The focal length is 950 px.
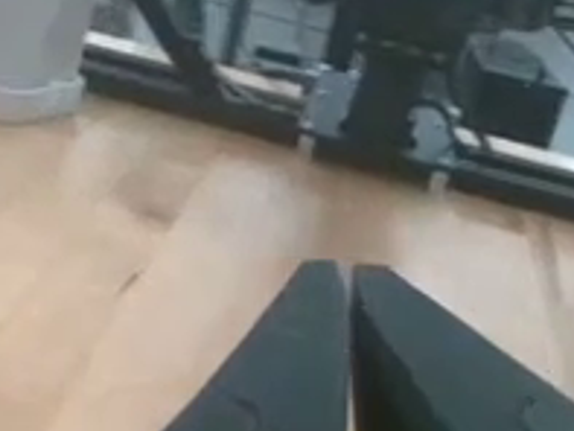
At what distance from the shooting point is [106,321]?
1.527 ft

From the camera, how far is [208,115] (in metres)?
0.780

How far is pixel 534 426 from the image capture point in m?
0.071

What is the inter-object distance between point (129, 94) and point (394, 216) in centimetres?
24.9

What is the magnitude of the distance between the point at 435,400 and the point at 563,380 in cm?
46.7

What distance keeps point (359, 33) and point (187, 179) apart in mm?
190

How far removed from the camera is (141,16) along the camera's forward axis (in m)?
0.836

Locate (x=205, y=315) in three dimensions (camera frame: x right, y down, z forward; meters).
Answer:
(-0.042, 0.051, 0.491)

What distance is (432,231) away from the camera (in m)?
0.672

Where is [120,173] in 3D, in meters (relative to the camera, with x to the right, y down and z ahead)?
(-0.112, -0.029, 0.638)

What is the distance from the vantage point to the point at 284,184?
68.9 cm

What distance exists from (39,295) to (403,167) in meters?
0.366

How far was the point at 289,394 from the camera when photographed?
0.076m

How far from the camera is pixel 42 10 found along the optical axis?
658 millimetres

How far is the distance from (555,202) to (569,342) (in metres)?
0.229

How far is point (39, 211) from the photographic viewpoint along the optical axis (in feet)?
1.829

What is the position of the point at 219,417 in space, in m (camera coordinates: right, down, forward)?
(-0.005, 0.015, 0.072)
